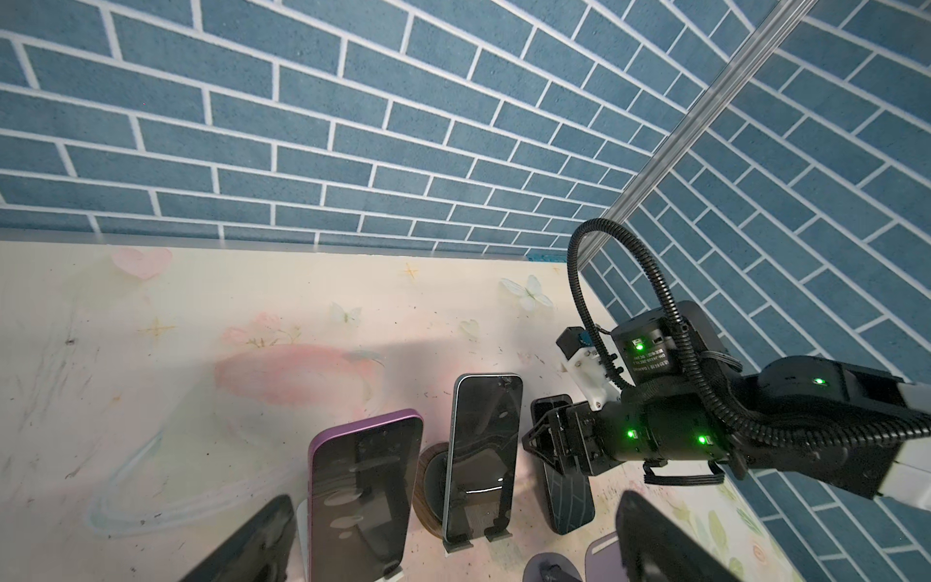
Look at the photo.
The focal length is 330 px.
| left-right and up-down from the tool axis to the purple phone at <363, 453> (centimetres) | left 5.5, then down 7.1 |
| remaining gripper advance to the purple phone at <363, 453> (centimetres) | 7.7 |
